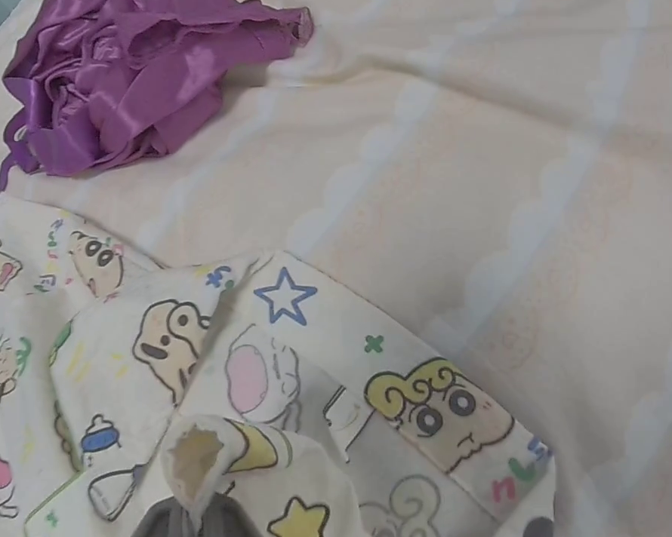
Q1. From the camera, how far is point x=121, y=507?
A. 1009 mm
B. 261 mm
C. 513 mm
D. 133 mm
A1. D.

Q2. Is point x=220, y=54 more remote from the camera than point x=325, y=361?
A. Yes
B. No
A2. A.

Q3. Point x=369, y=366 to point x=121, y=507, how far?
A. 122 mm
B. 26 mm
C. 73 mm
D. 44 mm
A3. A.

